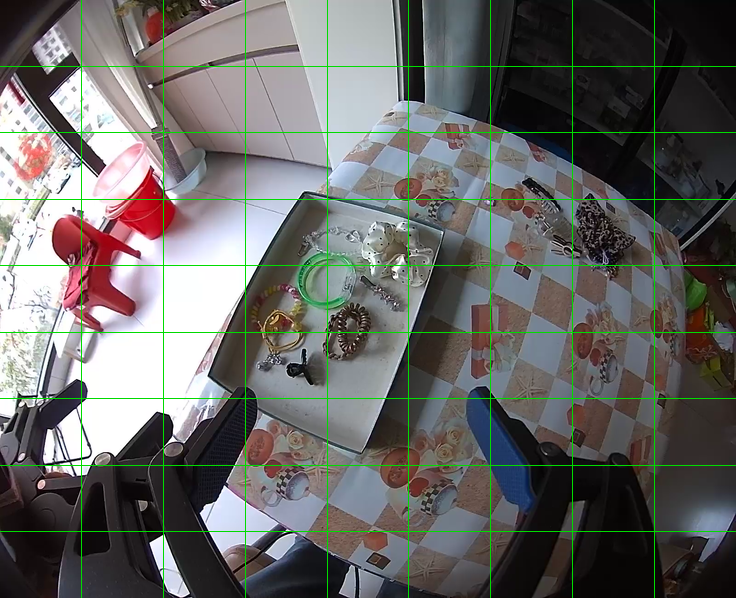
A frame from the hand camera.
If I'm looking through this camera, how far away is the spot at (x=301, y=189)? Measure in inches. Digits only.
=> 45.7
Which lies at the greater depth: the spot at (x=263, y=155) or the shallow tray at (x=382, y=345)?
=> spot at (x=263, y=155)
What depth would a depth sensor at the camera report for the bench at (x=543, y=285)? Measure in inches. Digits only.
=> 13.4
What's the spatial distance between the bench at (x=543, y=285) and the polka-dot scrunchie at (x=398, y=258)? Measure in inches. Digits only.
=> 8.5
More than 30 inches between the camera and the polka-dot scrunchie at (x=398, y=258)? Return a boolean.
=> False
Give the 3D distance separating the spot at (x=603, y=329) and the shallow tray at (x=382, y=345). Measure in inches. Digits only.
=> 13.4
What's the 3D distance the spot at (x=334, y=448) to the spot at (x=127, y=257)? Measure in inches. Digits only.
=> 66.0
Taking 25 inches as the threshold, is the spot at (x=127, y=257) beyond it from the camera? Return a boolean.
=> True
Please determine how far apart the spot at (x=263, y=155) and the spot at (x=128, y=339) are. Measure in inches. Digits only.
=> 44.7
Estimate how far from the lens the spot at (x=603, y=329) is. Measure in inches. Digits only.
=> 12.1
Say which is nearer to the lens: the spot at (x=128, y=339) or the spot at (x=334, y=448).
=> spot at (x=334, y=448)
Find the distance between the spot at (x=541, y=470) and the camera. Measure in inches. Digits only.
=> 2.6
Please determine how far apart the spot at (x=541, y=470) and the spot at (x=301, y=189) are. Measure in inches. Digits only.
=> 50.9
